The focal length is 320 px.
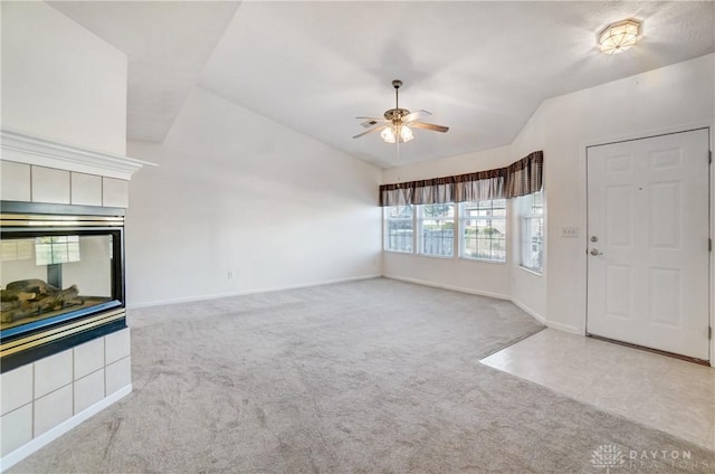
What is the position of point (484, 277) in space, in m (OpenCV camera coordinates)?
(2.22, 0.71, 5.54)

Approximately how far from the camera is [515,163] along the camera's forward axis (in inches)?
184

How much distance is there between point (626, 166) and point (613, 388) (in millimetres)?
2183

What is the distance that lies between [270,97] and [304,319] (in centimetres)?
338

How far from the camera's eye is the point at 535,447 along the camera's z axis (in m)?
1.75

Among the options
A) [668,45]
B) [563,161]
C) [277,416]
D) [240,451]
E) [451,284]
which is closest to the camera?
[240,451]

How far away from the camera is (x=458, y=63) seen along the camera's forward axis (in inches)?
130

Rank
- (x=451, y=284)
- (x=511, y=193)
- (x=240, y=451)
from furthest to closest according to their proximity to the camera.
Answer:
(x=451, y=284), (x=511, y=193), (x=240, y=451)

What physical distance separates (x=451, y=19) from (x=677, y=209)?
271 centimetres

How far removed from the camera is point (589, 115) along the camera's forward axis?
3.43 meters

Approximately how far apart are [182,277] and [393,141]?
12.8ft

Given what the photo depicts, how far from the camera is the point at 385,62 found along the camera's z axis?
3453 millimetres

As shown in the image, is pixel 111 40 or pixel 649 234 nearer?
pixel 111 40

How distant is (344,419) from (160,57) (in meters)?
3.23

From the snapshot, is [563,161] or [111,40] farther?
[563,161]

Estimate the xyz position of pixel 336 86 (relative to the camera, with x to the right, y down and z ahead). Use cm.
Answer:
(-27, -199, 420)

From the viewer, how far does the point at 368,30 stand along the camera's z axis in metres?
3.03

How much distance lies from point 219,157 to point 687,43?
5728 mm

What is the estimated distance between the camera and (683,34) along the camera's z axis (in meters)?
2.54

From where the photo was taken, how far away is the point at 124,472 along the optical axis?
5.15 feet

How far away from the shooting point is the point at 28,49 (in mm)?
1802

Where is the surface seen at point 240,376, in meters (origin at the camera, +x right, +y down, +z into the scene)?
(-0.95, 1.13, 2.58)
